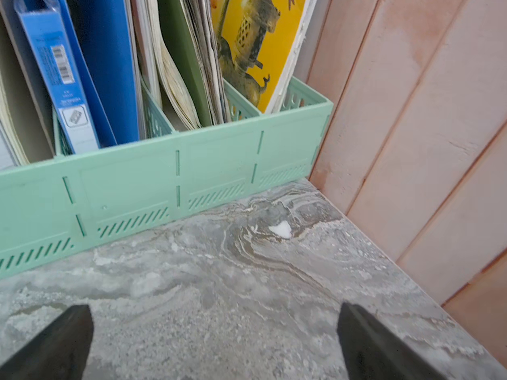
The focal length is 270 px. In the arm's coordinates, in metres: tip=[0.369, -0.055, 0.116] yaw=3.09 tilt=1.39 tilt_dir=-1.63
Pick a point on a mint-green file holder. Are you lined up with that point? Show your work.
Mint-green file holder: pixel (114, 202)
Where the gripper would land if it went straight down: below the picture
Error right in the picture ≈ -0.082 m
Error up in the picture ≈ 0.109 m
Picture right, in the arm's axes = (cos(yaw), sin(yaw)) = (cos(3.09), sin(3.09)) = (-0.999, 0.052)
Picture up, in the arm's axes = (-sin(yaw), cos(yaw)) = (-0.052, -0.999)
Move = error right × picture right + error up × picture up = -0.082 × (-0.999, 0.052) + 0.109 × (-0.052, -0.999) = (0.076, -0.113) m
Goal = tip + move = (0.369, -0.055) + (0.076, -0.113) = (0.445, -0.168) m
Distance to move = √(0.076² + (-0.113)²) = 0.136 m
Lined up (within 0.02 m)? 0.136 ≥ 0.02, so no
